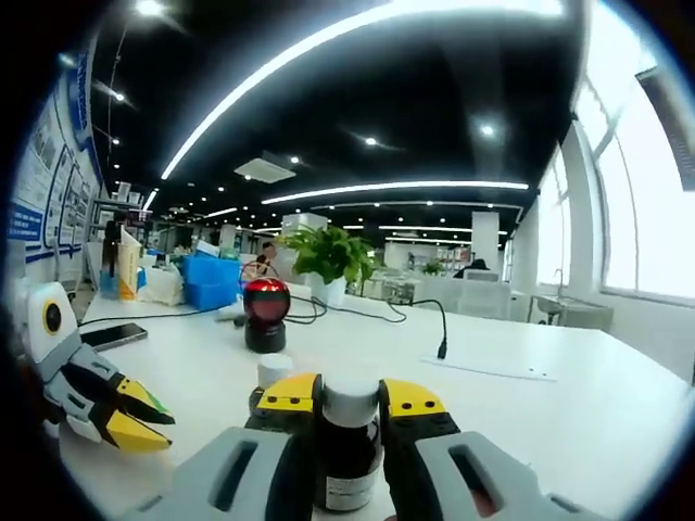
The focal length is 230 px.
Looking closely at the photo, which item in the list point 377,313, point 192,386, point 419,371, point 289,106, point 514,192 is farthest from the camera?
point 514,192

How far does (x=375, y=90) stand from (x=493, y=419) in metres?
2.86

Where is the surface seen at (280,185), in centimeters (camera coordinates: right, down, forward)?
(-171.3, -181.5, 459.1)

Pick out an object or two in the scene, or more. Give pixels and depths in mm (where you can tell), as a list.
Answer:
- black barcode scanner (267,313): 365 mm
- blue box (212,284): 542 mm
- potted plant (325,256): 815 mm
- phone (114,338)

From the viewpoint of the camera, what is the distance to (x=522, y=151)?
242.6 cm

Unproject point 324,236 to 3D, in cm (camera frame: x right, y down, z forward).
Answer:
(-12.7, -11.6, 82.7)

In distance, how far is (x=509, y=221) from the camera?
4.85 metres

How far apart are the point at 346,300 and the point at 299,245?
14.91 inches

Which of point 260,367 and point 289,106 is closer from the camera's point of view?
point 260,367

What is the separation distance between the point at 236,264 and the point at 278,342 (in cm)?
33.1

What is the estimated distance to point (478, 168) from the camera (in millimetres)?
3185

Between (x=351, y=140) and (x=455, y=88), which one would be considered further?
(x=351, y=140)

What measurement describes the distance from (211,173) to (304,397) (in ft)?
17.93

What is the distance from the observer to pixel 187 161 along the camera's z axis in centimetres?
335.9

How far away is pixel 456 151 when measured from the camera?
9.529ft

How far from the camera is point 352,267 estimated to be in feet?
2.73

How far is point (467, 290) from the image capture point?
1030 millimetres

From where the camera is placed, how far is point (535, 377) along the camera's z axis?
0.974 feet
